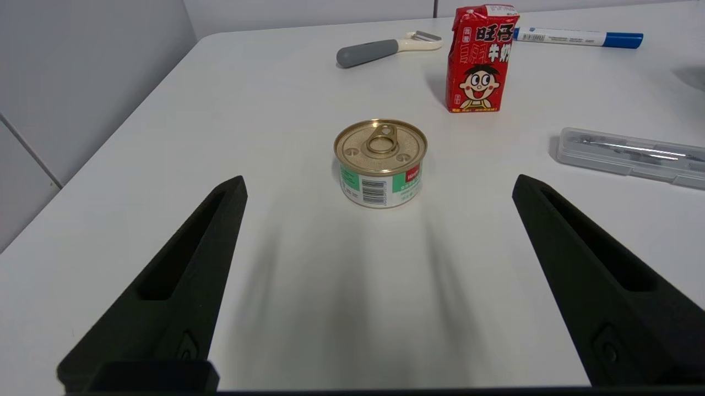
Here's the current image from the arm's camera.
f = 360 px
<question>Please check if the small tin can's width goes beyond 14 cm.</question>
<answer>no</answer>
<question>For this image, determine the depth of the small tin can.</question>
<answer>24.0 cm</answer>
